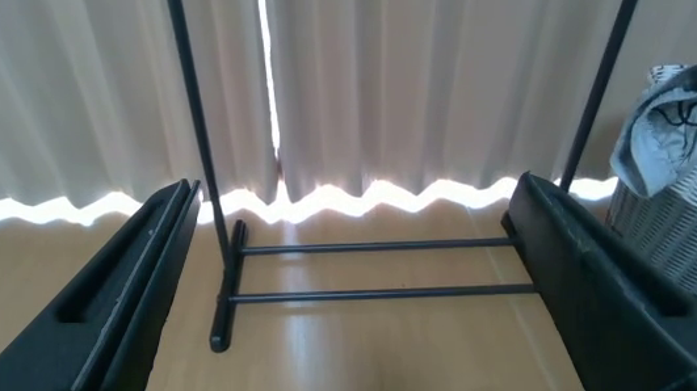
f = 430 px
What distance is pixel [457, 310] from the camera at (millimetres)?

Approximately 944 millimetres.

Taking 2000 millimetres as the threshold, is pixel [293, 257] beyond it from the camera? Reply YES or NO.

NO

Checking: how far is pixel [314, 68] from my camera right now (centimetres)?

Looks like 102.7 centimetres.

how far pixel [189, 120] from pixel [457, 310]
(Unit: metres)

I'd say 0.775 metres.

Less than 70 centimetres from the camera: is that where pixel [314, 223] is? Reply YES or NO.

NO

